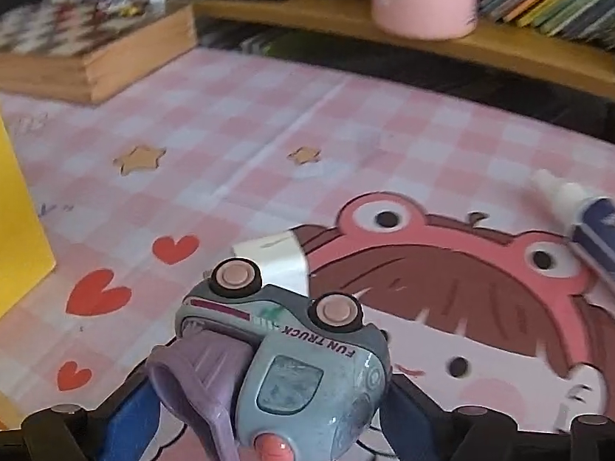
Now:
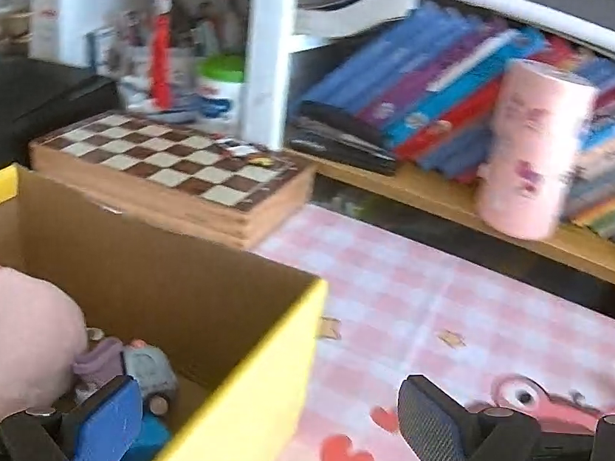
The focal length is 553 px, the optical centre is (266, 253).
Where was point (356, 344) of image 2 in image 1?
[174, 172]
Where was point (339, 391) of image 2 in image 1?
[127, 221]
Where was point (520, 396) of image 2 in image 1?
[382, 218]
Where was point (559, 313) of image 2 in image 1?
[483, 124]
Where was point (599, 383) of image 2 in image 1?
[517, 202]
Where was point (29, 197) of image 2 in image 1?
out of view
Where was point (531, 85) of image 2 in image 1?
out of view
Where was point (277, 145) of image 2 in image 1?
out of view
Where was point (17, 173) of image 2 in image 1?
out of view
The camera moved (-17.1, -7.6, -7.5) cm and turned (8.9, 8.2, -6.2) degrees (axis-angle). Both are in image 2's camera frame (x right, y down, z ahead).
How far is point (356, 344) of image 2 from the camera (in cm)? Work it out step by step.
In image 1: (174, 172)
Lens distortion: small
Corrected for the turn = (174, 172) rotated by (-8.9, -8.2, 6.2) degrees = (97, 243)
Shift in x = 97 - 356 = -259 px
Pixels from centre = 97 - 266 = -169 px
Depth = (focal length * move right - pixels from centre * move ahead) / shift = (553 * (-17.1) - (-169) * (-7.5)) / (-259) = (-9456.3 - 1267.5) / (-259) = -10723.8 / (-259) = 41.4 cm
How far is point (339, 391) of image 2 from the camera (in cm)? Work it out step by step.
In image 1: (127, 221)
Lens distortion: small
Corrected for the turn = (127, 221) rotated by (-8.9, -8.2, 6.2) degrees = (39, 288)
Shift in x = 39 - 339 = -300 px
Pixels from centre = 39 - 266 = -227 px
Depth = (focal length * move right - pixels from centre * move ahead) / shift = (553 * (-17.1) - (-227) * (-7.5)) / (-300) = (-9456.3 - 1702.5) / (-300) = -11158.8 / (-300) = 37.2 cm
